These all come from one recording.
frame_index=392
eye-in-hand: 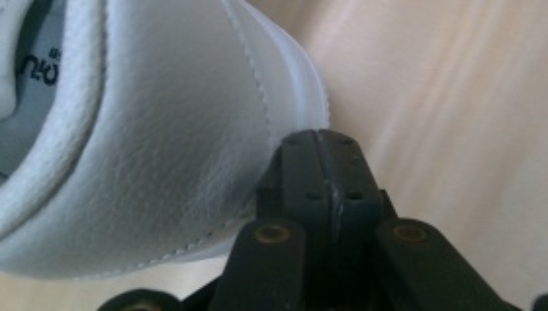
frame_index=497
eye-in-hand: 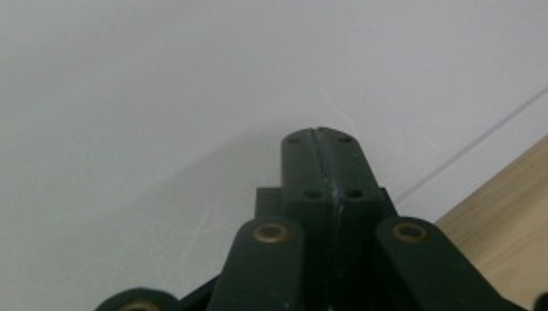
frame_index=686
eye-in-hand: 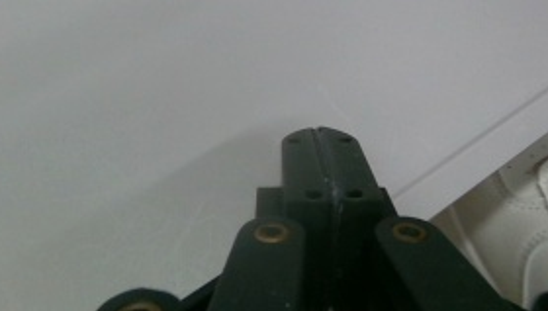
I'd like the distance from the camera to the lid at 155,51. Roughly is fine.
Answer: Approximately 13 centimeters
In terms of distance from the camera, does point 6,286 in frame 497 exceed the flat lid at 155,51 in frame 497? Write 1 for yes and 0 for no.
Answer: 0
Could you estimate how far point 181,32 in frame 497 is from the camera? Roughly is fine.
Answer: Approximately 13 centimeters
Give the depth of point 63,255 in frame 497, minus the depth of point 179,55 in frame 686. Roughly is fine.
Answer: -2 centimeters
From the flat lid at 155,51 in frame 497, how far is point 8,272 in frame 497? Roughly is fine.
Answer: Approximately 7 centimeters
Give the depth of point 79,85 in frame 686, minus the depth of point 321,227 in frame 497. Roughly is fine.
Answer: 5 centimeters
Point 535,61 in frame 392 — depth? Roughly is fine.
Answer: Approximately 14 centimeters
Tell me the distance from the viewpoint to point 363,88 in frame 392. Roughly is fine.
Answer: Approximately 15 centimeters
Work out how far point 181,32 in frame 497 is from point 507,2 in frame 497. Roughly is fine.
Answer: Approximately 11 centimeters
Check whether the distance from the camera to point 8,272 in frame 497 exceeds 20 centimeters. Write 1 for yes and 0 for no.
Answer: 0
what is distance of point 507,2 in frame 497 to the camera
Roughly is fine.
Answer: Approximately 14 centimeters
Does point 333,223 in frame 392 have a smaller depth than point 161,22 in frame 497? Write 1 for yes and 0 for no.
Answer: 1
